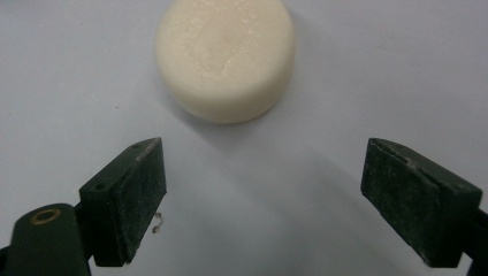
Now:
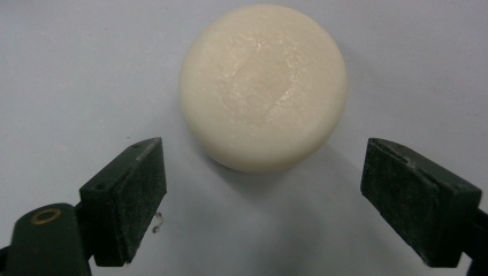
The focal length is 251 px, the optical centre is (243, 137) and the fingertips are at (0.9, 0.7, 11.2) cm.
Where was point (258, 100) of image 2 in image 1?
[218, 50]
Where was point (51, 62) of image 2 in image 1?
[48, 49]
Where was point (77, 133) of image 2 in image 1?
[72, 108]
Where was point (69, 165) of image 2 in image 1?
[66, 134]
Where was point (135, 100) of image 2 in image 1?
[121, 75]
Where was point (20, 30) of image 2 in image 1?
[20, 25]
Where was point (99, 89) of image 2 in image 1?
[90, 68]
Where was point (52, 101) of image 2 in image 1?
[49, 82]
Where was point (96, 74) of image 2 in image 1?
[87, 55]
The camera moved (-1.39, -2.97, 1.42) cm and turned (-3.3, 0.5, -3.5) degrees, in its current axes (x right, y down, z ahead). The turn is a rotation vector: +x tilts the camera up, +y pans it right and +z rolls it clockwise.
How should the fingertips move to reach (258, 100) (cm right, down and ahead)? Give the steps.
Same point in image 1: (218, 50)
Lens distortion: small
Corrected for the turn = (218, 50) rotated by (3.3, -0.5, 3.5) degrees = (221, 32)
Disparity in y = 32 - 100 = -68 px
Pixels from centre = 32 - 137 = -105 px
Depth = (focal length · move down - pixels from centre · move ahead) / disparity = (251 · (-2.97) - (-105) · 1.42) / (-68) = (-745.47 - (-149.1)) / (-68) = -596.37 / (-68) = 8.8 cm
Right of the camera = (x - centre x) · depth / focal length = (258 - 243) · 8.8 / 251 = 0.5 cm
Down from the camera = (y - centre y) · depth / focal length = (100 - 137) · 8.8 / 251 = -1.3 cm
Offset = (right, down, depth) - fingertips = (0.5, -1.3, 8.8) - (0.9, 0.7, 11.2) = (-0.4, -2.0, -2.4) cm
Would closing now pinch that exact spot? no
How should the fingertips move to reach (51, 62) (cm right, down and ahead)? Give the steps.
Same point in image 1: (48, 49)
Lens distortion: small
Corrected for the turn = (48, 49) rotated by (3.3, -0.5, 3.5) degrees = (46, 19)
Disparity in y = 19 - 62 = -43 px
Pixels from centre = 19 - 137 = -118 px
Depth = (focal length · move down - pixels from centre · move ahead) / disparity = (251 · (-2.97) - (-118) · 1.42) / (-43) = (-745.47 - (-167.56)) / (-43) = -577.91 / (-43) = 13.4 cm
Right of the camera ≈ -10.4 cm
Down from the camera ≈ -4.1 cm
Offset = (right, down, depth) - fingertips = (-10.4, -4.1, 13.4) - (0.9, 0.7, 11.2) = (-11.3, -4.8, 2.2) cm
Would closing now pinch that exact spot? no
